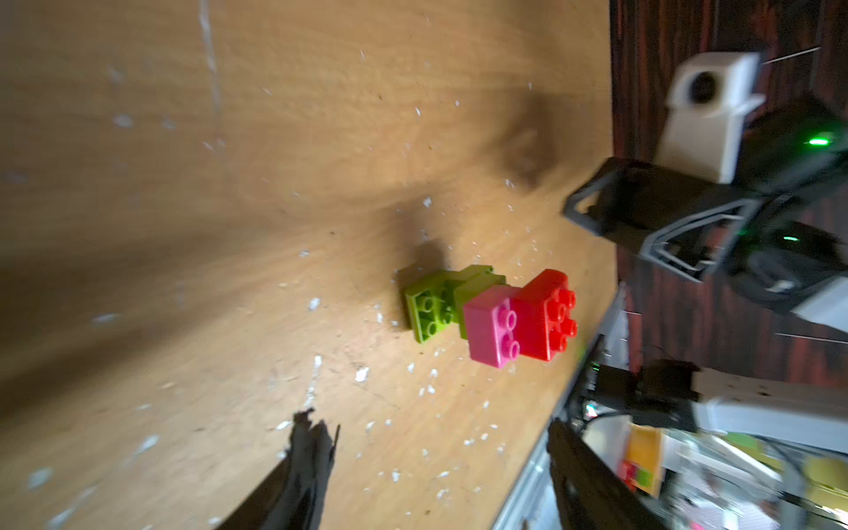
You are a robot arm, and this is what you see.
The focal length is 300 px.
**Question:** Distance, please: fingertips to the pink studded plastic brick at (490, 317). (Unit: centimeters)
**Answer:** 6.7

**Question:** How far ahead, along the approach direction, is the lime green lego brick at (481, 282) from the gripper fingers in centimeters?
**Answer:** 10.6

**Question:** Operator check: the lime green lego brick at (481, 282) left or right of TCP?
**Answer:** right

